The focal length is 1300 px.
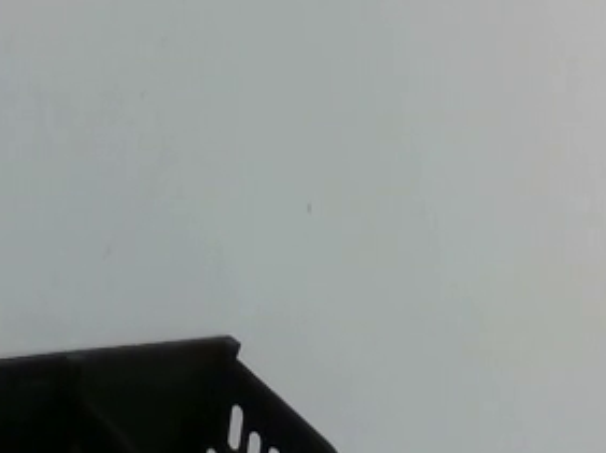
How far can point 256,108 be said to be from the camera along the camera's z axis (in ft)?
1.88

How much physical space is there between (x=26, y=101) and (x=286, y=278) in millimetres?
174

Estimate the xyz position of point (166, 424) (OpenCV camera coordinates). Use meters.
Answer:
(-0.063, 0.091, 0.599)

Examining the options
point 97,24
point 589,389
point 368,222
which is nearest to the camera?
point 97,24

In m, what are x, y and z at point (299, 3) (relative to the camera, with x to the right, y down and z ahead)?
(-0.001, -0.096, 0.560)

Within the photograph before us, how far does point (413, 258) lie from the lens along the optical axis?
67.6cm

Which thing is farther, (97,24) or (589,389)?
(589,389)

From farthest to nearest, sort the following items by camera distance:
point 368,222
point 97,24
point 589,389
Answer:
point 589,389, point 368,222, point 97,24

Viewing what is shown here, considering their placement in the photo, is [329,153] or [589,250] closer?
[329,153]

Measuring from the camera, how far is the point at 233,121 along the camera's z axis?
1.862 feet

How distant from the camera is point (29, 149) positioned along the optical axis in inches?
20.24

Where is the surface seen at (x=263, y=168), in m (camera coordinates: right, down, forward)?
(-0.018, -0.026, 0.589)

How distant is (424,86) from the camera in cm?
62.6

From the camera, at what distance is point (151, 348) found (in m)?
0.58

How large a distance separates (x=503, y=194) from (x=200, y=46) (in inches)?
8.74

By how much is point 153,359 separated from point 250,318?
6.6 centimetres

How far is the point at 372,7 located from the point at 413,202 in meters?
0.12

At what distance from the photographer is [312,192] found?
2.014 feet

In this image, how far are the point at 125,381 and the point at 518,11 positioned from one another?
260mm

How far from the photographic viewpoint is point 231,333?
62.4 centimetres

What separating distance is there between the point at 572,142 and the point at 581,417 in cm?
21.3

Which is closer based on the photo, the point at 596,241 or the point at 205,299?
the point at 205,299

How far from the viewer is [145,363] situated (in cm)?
57.6
